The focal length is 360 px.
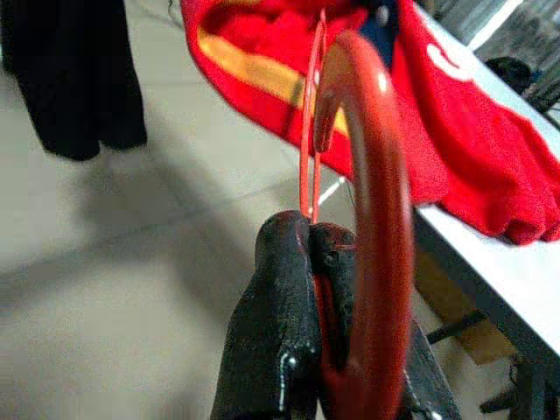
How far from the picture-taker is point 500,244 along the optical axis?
0.233m

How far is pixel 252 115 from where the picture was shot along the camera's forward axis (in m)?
0.217

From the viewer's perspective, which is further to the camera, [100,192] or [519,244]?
[100,192]

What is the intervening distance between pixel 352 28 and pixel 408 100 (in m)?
0.073

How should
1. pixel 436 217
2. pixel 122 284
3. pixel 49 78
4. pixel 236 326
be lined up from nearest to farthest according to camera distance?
pixel 236 326
pixel 436 217
pixel 49 78
pixel 122 284

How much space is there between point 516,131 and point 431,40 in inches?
4.74

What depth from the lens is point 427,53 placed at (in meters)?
0.266

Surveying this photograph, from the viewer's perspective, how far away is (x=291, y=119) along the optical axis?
0.690 feet

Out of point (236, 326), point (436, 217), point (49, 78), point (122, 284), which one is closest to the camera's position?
point (236, 326)

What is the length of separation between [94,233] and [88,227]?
0.020 metres

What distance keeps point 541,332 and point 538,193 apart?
137 mm

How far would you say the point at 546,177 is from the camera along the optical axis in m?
0.330

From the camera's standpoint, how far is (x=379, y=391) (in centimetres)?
6.1

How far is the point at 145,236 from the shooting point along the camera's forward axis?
0.932 meters

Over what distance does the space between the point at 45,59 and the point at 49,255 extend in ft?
2.014

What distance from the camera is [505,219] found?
0.739 ft

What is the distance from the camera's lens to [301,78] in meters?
0.214

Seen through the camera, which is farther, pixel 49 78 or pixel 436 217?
pixel 49 78

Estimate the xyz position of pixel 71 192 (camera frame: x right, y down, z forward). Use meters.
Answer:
(-0.538, -0.039, 0.909)

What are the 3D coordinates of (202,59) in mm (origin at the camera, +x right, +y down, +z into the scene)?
(-47, -91, 216)

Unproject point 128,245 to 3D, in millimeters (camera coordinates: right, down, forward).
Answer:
(-385, 98, 896)

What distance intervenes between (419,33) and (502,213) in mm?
146

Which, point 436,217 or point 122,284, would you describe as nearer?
point 436,217
